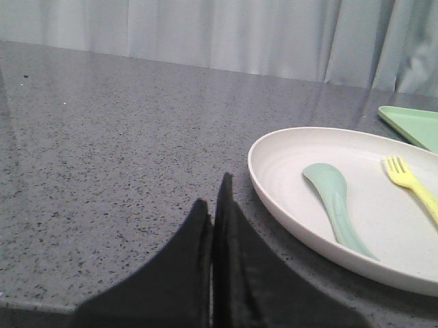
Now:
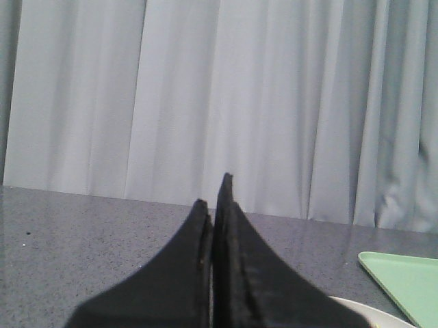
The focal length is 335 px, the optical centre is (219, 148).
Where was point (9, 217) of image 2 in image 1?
[4, 63]
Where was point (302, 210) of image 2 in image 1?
[318, 72]
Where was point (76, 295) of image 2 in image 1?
[82, 125]
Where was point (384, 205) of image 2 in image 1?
[409, 67]
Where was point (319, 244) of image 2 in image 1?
[336, 101]
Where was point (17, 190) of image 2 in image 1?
[11, 43]
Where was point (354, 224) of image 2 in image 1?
[373, 88]
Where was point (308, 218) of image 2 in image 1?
[324, 81]
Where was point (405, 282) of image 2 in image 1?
[426, 132]
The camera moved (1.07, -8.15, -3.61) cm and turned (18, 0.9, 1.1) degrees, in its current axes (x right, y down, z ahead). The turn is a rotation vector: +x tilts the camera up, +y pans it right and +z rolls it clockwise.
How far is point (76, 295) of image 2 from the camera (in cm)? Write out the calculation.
Same point in image 1: (82, 125)
Lens distortion: small
Without the rotation = (82, 125) rotated by (-18, -0.9, -1.1) degrees = (72, 235)
Disparity in y = 235 − 295 = -60 px
Pixels from centre = 235 − 148 = 87 px
Depth = (focal length × move down − pixels from centre × move ahead) ÷ disparity = (335 × (-8.15) − 87 × (-3.61)) ÷ (-60) = (-2730.25 − (-314.07)) ÷ (-60) = -2416.18 ÷ (-60) = 40.3 cm
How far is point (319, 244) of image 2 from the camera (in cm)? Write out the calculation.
Same point in image 1: (336, 101)
Lens distortion: small
Without the rotation = (336, 101) rotated by (-18, -0.9, -1.1) degrees = (331, 205)
Disparity in y = 205 − 244 = -39 px
Pixels from centre = 205 − 148 = 57 px
Depth = (focal length × move down − pixels from centre × move ahead) ÷ disparity = (335 × (-8.15) − 57 × (-3.61)) ÷ (-39) = (-2730.25 − (-205.77)) ÷ (-39) = -2524.48 ÷ (-39) = 64.7 cm
